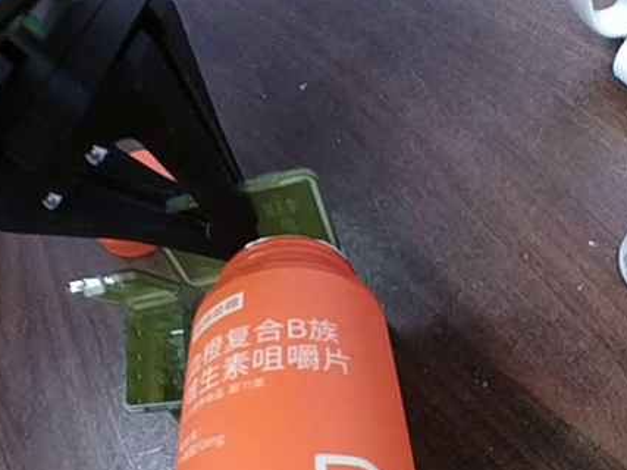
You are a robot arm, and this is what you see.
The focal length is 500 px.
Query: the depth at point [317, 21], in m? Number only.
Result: 0.283
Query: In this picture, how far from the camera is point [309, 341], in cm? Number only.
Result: 9.8
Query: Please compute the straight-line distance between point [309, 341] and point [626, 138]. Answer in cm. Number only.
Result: 18.5
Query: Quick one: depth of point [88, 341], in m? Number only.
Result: 0.208
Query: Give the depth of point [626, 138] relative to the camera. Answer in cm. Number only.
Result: 19.4
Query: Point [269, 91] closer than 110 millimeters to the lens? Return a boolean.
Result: false
